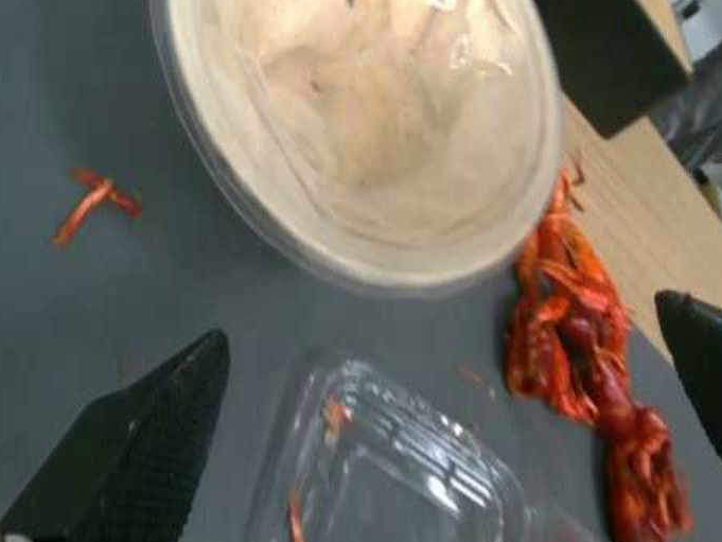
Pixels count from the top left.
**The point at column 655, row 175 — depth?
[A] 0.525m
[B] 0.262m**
A

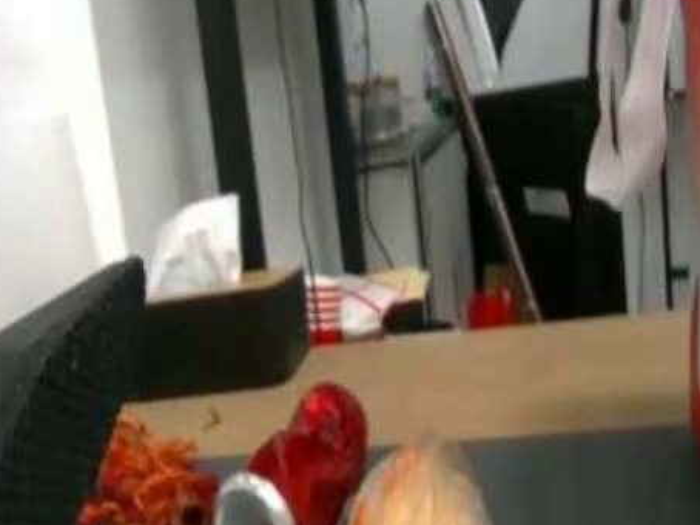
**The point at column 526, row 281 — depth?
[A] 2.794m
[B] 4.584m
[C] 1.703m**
A

